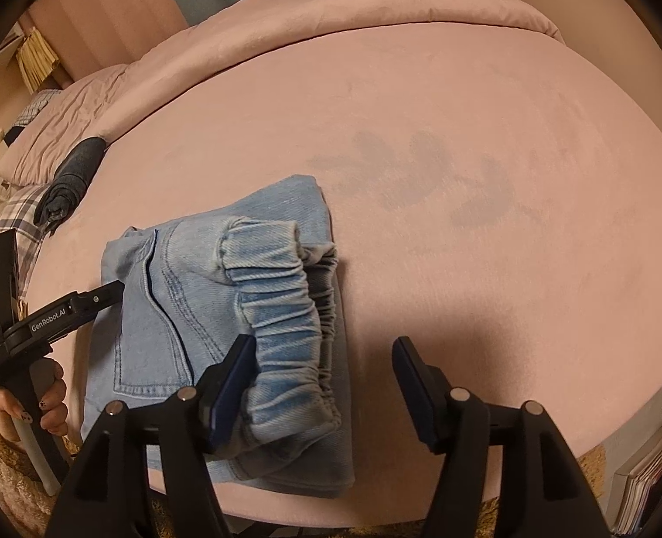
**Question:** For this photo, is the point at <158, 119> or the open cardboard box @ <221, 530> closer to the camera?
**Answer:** No open cardboard box in this image.

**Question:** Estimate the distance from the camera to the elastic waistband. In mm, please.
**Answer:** 99 mm.

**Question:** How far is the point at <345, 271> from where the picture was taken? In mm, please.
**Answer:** 154 mm.

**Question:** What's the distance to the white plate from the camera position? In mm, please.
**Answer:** No white plate in view.

